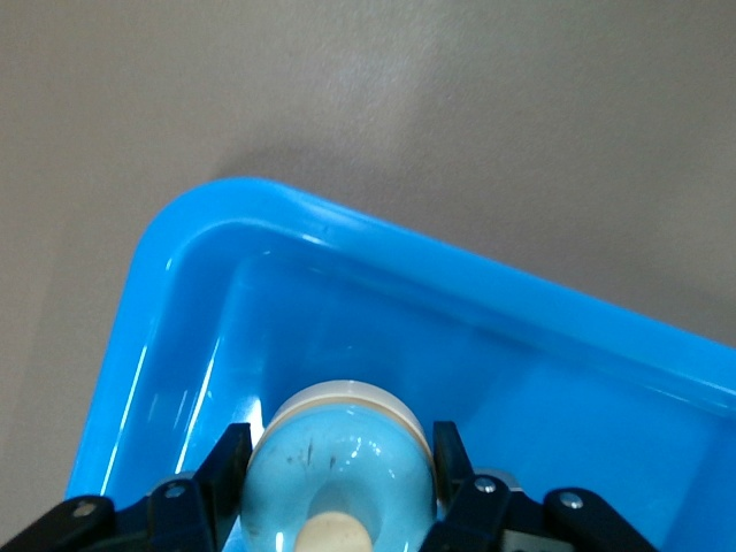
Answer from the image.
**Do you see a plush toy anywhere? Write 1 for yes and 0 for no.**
0

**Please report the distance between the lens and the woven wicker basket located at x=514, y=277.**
can't see any woven wicker basket

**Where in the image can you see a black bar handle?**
not found

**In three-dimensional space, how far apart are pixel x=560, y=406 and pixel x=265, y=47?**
170 millimeters

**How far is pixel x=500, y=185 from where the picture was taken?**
160 millimeters

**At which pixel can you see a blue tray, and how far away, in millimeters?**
x=345, y=235, 130 millimeters

